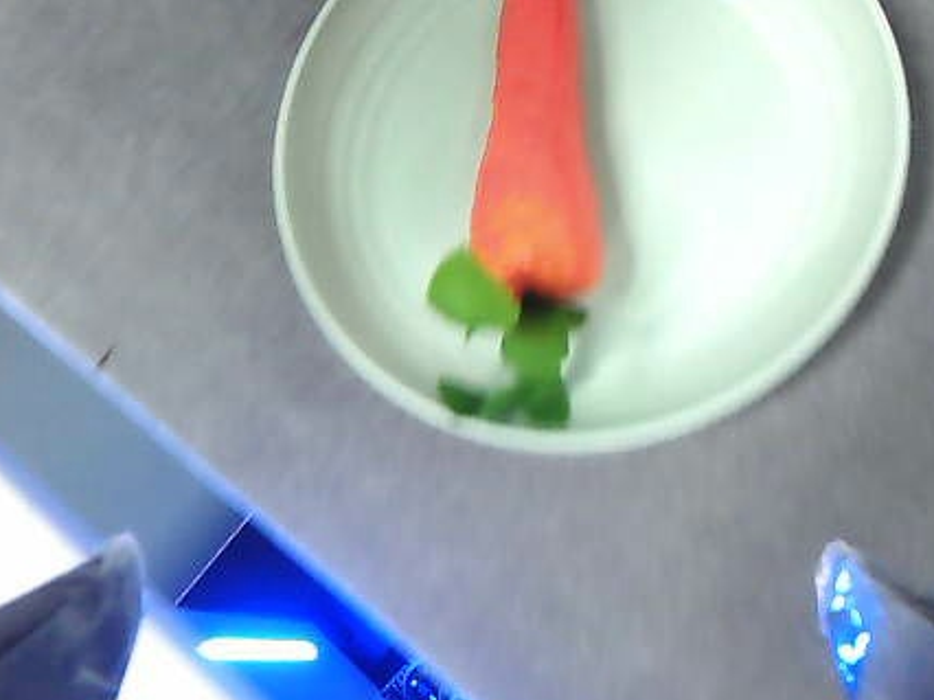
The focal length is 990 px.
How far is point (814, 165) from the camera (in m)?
0.313
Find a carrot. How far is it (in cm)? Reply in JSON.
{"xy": [538, 231], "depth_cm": 28.4}
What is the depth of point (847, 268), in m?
0.293
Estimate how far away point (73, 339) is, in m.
0.366
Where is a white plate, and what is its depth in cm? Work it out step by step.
Pixel: (746, 77)
Edges: (275, 154), (906, 154)
Size in pixels = 906 − 275 = 631 px
Real size ≈ 19.8 cm
Depth = focal length × real size / size in pixels = 990 × 19.8 / 631 = 31.1 cm
